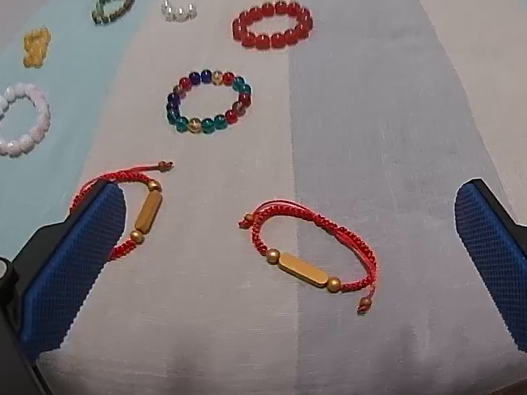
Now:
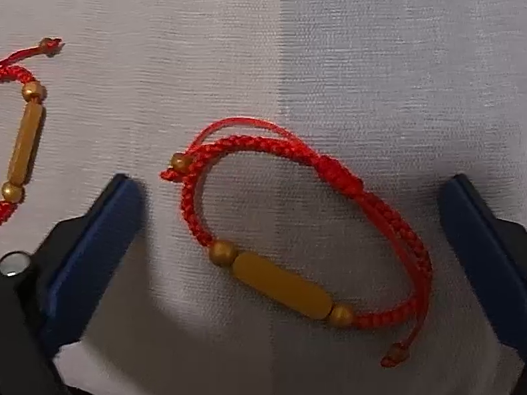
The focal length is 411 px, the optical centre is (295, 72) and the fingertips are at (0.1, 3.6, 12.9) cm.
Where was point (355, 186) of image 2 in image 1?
[336, 227]
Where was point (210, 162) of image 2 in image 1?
[263, 219]
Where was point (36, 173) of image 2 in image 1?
[155, 226]
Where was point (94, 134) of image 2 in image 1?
[195, 208]
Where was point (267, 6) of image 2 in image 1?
[285, 156]
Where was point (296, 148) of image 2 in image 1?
[305, 212]
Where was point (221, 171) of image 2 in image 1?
[269, 223]
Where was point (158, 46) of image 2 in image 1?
[229, 171]
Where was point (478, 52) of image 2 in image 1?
[385, 174]
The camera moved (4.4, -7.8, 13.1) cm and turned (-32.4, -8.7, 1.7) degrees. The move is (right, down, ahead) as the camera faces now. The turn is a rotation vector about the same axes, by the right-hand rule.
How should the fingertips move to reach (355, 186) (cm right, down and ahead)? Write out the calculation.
Match in image 1: (336, 227)
Lens distortion: small
Corrected for the turn = (336, 227) rotated by (32.4, 8.7, -1.7) degrees = (400, -15)
Shift in y = -15 − 186 = -201 px
Pixels from centre = -15 − 72 = -87 px
Depth = (focal length × move down − pixels from centre × move ahead) / shift = (411 × (-7.8) − (-87) × 13.1) / (-201) = (-3205.8 − (-1139.7)) / (-201) = -2066.1 / (-201) = 10.3 cm
Right of the camera ≈ 1.6 cm
Down from the camera ≈ 3.0 cm
From the fingertips = (right, down, depth) − fingertips = (1.6, 3.0, 10.3) − (0.1, 3.6, 12.9) = (1.5, -0.6, -2.6) cm
Between the fingers? maybe
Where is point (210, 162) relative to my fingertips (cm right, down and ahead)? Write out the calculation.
Match in image 1: (263, 219)
Lens distortion: small
Corrected for the turn = (263, 219) rotated by (32.4, 8.7, -1.7) degrees = (328, -21)
Shift in y = -21 − 162 = -183 px
Pixels from centre = -21 − 72 = -93 px
Depth = (focal length × move down − pixels from centre × move ahead) / shift = (411 × (-7.8) − (-93) × 13.1) / (-183) = (-3205.8 − (-1218.3)) / (-183) = -1987.5 / (-183) = 10.9 cm
Right of the camera = (x − centre x) × depth / focal length = (210 − 295) × 10.9 / 411 = -2.3 cm
Down from the camera = (y − centre y) × depth / focal length = (162 − 72) × 10.9 / 411 = 2.4 cm
From the fingertips = (right, down, depth) − fingertips = (-2.3, 2.4, 10.9) − (0.1, 3.6, 12.9) = (-2.4, -1.2, -2.0) cm
Between the fingers? maybe
